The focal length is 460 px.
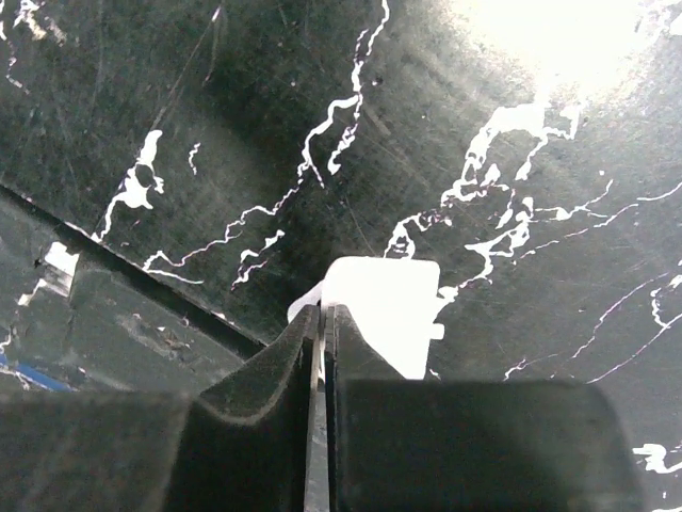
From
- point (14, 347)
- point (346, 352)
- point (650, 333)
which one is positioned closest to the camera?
point (346, 352)

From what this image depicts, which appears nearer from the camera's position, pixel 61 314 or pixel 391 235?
pixel 391 235

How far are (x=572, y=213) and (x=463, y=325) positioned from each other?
4.9cm

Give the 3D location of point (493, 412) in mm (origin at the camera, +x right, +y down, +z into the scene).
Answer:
(11, 11, 32)

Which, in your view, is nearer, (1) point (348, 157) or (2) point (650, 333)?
(1) point (348, 157)

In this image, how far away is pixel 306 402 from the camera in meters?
0.111

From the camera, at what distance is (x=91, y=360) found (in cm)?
17.6

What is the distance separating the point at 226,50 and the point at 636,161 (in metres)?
0.112

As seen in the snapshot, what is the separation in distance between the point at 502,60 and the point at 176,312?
0.422ft

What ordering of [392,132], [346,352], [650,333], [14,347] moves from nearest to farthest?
[346,352], [392,132], [650,333], [14,347]

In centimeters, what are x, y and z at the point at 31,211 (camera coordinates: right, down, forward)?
(-9.8, -1.4, 14.7)

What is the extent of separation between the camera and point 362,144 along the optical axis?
0.126 metres

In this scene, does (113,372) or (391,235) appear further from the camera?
(113,372)

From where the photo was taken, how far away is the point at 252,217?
0.139 metres

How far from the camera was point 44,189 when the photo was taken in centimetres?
14.0

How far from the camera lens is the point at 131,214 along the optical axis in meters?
0.142

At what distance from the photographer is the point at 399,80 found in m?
0.118

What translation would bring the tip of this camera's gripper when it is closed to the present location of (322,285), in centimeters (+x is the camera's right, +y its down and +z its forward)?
(0.0, -1.0, -0.1)

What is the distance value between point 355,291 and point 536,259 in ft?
0.183

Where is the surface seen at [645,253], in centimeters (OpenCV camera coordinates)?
(9.1, -0.1, 13.5)

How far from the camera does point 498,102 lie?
0.118m

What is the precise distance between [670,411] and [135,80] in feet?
0.678

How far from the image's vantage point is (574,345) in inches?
6.03

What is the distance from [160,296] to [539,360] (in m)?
0.132

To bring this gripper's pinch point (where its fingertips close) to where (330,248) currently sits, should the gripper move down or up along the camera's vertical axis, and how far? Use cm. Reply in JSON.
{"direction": "up", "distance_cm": 2.2}

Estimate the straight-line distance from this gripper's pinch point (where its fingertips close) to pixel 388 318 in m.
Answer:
0.021

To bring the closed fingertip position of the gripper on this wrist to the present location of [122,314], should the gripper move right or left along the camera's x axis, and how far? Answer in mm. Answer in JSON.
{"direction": "left", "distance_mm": 72}
